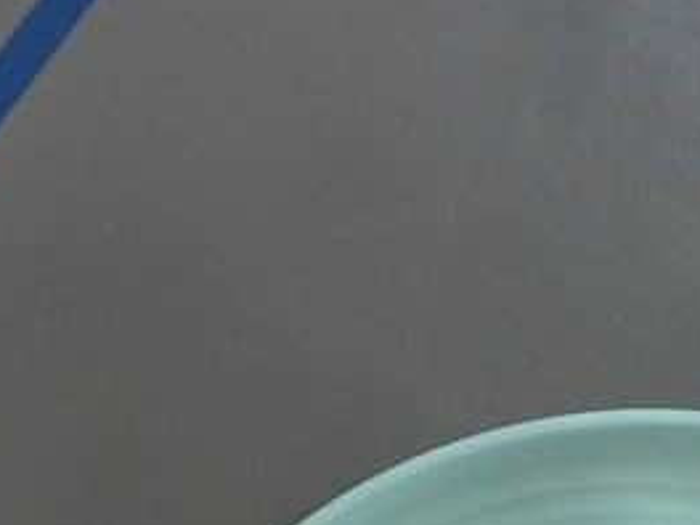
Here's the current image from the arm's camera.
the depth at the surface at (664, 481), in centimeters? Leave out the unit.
24.1
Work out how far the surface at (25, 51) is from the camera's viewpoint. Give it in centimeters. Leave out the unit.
27.4
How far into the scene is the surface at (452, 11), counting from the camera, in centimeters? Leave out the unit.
27.3
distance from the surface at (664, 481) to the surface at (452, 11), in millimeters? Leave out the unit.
111
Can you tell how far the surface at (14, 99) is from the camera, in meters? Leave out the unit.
0.274
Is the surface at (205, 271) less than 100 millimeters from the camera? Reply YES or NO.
NO
